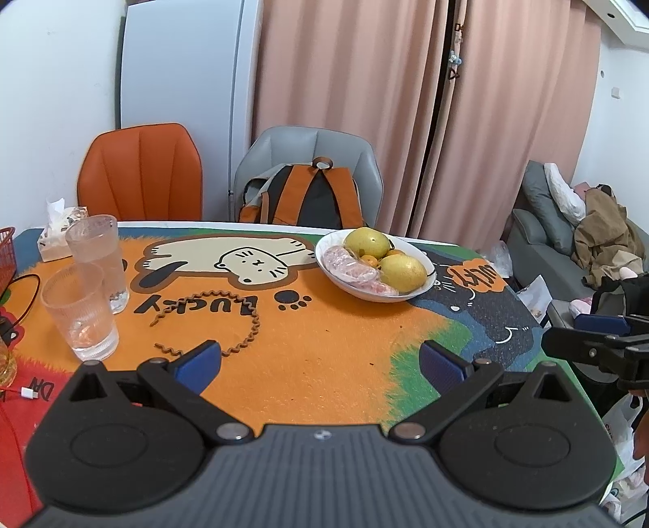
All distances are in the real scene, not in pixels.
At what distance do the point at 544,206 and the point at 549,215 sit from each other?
7.3cm

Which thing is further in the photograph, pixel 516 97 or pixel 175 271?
pixel 516 97

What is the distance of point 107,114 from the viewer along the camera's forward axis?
841 millimetres

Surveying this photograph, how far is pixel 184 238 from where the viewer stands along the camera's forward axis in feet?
1.809

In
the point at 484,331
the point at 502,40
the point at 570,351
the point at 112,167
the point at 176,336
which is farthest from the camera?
the point at 502,40

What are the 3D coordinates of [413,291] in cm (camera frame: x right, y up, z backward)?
(14.6, -3.3, -46.3)

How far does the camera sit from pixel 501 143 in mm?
1589

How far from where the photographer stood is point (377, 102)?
4.686 ft

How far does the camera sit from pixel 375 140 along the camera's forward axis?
1558 millimetres

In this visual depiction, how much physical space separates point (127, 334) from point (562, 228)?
2342 millimetres

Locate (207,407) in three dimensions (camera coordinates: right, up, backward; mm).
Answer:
(-28, -34, -66)

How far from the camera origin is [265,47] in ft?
3.961

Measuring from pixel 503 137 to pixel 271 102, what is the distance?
57.40 inches

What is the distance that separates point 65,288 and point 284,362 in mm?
289

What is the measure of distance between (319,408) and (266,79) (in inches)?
60.83

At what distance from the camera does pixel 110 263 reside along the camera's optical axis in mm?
318

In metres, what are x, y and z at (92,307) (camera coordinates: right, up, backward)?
(-0.247, -0.040, -0.255)

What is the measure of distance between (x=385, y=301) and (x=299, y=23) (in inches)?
59.52

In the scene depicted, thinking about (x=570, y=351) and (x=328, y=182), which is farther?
(x=328, y=182)

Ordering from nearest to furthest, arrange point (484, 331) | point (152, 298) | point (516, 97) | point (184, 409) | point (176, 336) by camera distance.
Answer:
point (184, 409), point (176, 336), point (152, 298), point (484, 331), point (516, 97)

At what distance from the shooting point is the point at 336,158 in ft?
3.128

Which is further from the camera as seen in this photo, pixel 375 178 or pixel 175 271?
pixel 375 178

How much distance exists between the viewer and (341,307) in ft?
1.457
